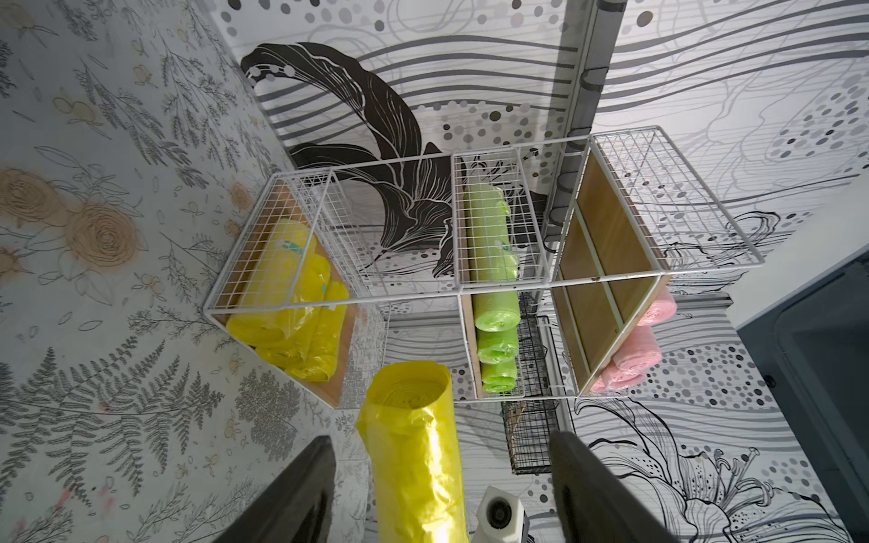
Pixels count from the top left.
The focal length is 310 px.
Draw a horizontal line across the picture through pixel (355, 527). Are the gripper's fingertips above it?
yes
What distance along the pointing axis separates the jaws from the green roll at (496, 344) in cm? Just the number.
20.4
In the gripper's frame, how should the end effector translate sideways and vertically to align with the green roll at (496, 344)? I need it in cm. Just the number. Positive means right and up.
[6.2, -12.8]
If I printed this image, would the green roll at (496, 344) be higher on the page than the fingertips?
yes
